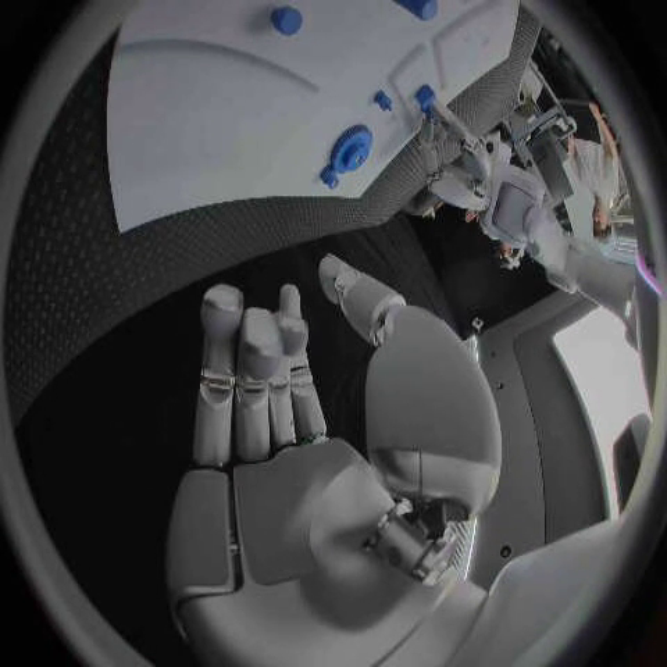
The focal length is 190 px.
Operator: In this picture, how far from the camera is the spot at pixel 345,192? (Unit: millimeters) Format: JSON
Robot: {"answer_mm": 304}
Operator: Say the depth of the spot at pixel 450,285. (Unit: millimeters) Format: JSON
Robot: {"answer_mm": 4025}
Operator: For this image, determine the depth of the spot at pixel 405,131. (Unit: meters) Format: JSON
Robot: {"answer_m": 0.219}
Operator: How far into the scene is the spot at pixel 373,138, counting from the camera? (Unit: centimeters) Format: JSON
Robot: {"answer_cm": 20.0}
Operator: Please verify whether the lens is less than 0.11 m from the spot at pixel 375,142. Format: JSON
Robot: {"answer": false}
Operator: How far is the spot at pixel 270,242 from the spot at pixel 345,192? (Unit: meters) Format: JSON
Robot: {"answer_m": 0.153}
